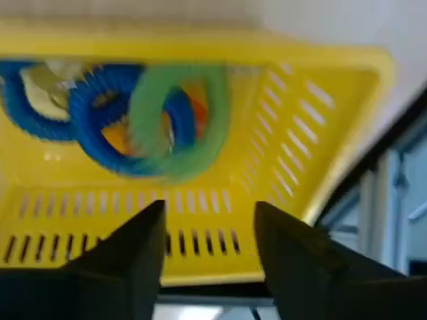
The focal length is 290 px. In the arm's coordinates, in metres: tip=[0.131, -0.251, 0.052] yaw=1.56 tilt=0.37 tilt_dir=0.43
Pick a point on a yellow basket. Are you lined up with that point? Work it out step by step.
Yellow basket: pixel (321, 169)
Spot straight below the gripper: (193, 166)
Offset right in the image: about 0.040 m
Offset up in the image: about 0.017 m
Image right, in the arm's axes = (cos(yaw), sin(yaw)) = (cos(1.56), sin(1.56)) = (0.011, 1.000)
Image up, in the arm's axes = (-sin(yaw), cos(yaw)) = (-1.000, 0.011)
Move = offset right * image right + offset up * image up = 0.040 * (0.011, 1.000) + 0.017 * (-1.000, 0.011) = (-0.017, 0.040) m
Target = tip + move = (0.131, -0.251) + (-0.017, 0.040) = (0.114, -0.211) m
Length of the move = sqrt((-0.017)^2 + 0.040^2) = 0.043 m
Lined up (within 0.02 m)? 0.043 >= 0.02, so no
